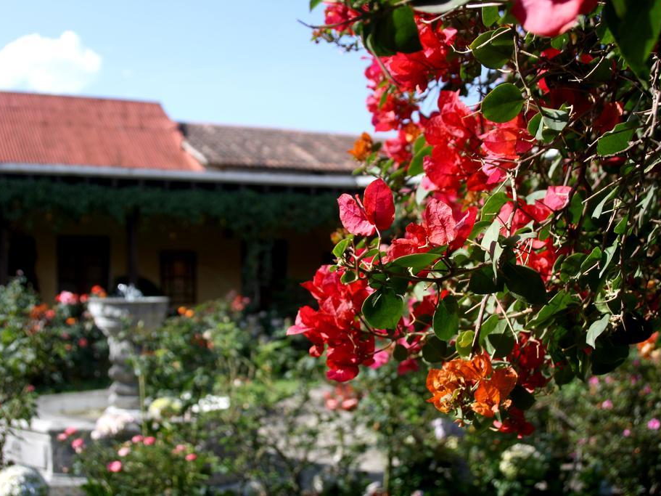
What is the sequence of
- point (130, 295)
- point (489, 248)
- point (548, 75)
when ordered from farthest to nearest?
point (130, 295), point (548, 75), point (489, 248)

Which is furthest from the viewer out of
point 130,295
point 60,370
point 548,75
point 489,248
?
point 60,370

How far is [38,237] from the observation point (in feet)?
41.3

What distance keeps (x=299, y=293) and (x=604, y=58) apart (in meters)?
11.9

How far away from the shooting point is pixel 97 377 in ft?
32.7

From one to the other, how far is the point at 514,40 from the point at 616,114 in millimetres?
262

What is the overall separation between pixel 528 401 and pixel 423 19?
0.59 meters

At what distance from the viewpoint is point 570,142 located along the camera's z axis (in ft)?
3.83

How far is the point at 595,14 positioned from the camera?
105cm

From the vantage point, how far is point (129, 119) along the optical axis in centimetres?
1500

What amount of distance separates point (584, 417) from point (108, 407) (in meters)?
4.28

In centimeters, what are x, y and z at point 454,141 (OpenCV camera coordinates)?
(20, -18, 130)

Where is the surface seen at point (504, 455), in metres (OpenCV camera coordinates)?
(0.96, 1.15, 4.35)

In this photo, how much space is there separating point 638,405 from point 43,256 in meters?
10.3

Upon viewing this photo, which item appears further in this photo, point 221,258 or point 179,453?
point 221,258

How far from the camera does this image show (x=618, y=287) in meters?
1.07

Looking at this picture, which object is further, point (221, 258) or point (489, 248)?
point (221, 258)

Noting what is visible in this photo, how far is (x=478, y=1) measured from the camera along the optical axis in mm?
917

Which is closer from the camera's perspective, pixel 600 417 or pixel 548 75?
pixel 548 75

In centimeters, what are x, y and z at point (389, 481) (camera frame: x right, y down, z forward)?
(33, 131, 441)

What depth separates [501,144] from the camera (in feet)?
3.79

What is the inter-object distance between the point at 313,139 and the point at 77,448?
12.5 meters

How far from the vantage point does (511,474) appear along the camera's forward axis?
4258 millimetres
